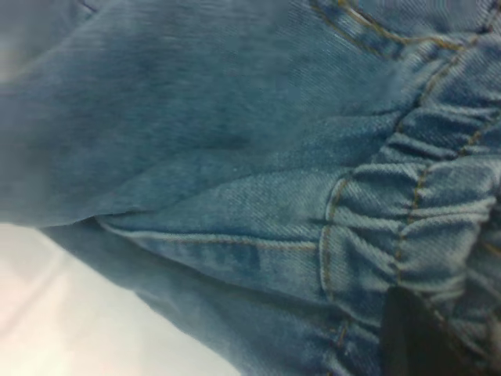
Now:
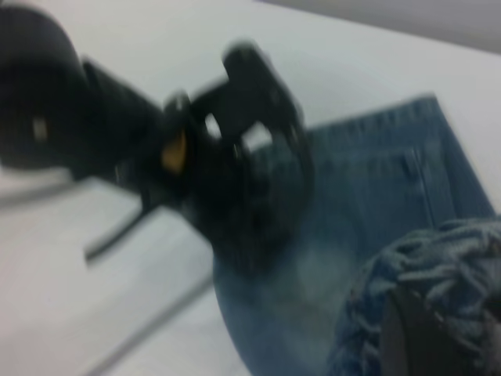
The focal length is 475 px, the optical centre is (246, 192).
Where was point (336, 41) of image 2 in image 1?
out of view
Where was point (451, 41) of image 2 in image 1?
out of view
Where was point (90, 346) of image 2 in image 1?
out of view
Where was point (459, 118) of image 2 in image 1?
out of view
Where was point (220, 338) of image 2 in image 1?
out of view
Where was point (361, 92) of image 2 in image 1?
out of view
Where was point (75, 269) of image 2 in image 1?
out of view
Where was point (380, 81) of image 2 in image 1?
out of view
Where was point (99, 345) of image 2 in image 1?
out of view
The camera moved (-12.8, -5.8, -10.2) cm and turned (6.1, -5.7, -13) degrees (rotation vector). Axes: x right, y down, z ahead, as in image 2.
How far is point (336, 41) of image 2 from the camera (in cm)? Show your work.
In image 1: out of view, so can't triangulate
Estimated depth ≈ 48.9 cm
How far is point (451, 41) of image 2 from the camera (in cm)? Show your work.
In image 1: out of view, so can't triangulate
Estimated depth ≈ 46.9 cm
